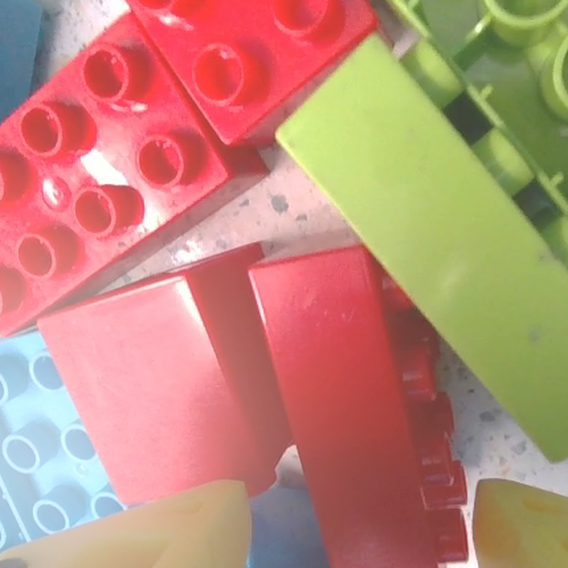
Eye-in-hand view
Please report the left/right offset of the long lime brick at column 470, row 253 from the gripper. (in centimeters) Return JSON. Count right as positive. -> {"right_cm": 1.5}
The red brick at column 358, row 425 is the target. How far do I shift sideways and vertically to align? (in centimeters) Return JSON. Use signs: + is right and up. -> {"right_cm": -0.1, "up_cm": 1.9}
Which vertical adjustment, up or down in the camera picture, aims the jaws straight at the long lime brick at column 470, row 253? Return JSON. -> {"value": "up"}
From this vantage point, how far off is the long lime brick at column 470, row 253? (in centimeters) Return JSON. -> {"value_cm": 7.1}
